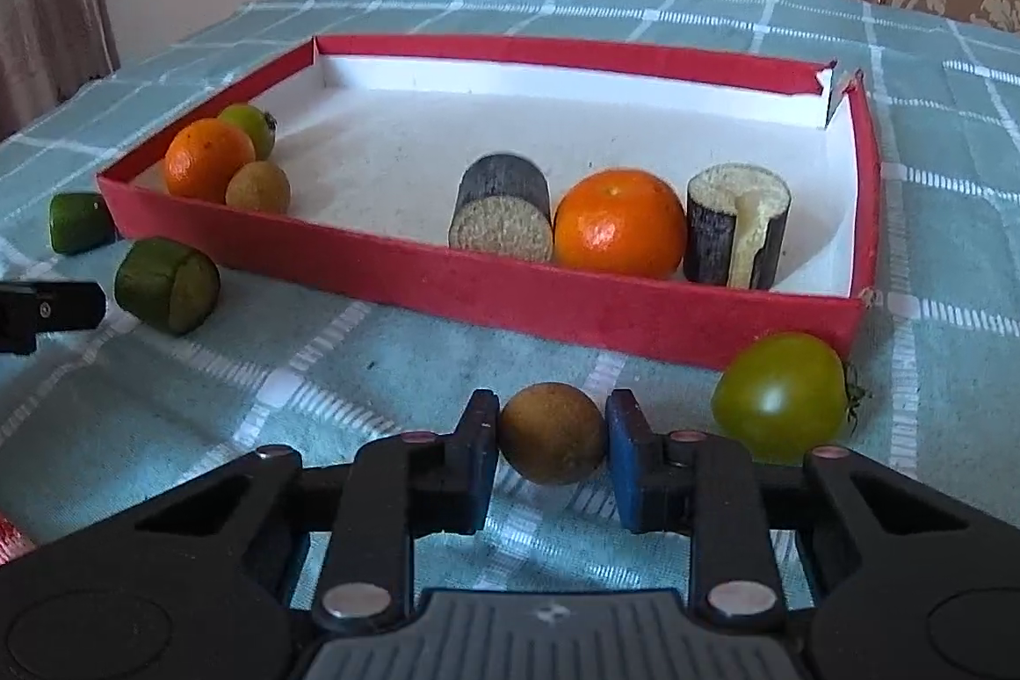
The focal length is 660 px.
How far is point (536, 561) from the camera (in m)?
0.142
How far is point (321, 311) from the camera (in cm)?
22.0
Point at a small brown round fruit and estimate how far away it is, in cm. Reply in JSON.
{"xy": [554, 431], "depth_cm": 12.3}
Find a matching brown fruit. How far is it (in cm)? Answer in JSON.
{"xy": [256, 186], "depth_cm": 24.8}
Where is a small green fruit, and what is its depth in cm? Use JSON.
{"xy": [248, 126], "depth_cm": 28.9}
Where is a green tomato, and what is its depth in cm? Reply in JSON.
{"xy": [780, 395], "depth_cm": 14.5}
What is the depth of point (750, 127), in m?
0.317
